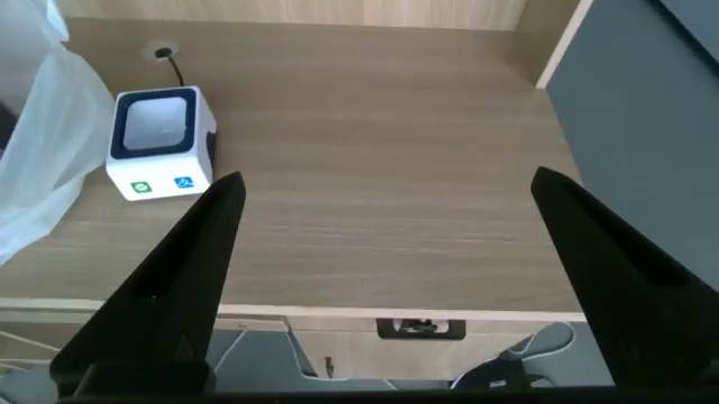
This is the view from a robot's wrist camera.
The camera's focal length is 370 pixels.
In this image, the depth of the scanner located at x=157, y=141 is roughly 387 mm.
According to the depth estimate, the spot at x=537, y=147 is 480 mm from the camera.
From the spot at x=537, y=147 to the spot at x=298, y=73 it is 348 mm.
